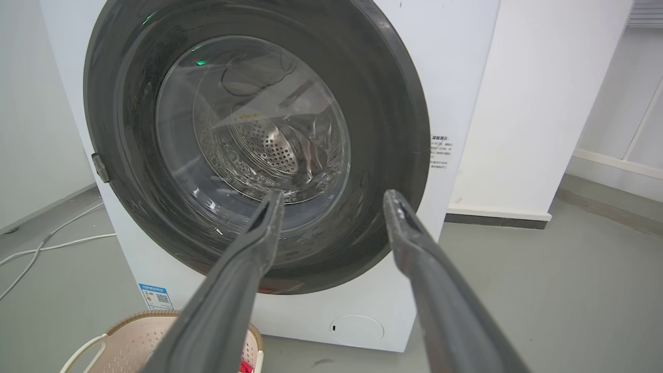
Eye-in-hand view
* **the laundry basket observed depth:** 492 millimeters
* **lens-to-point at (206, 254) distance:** 446 millimeters
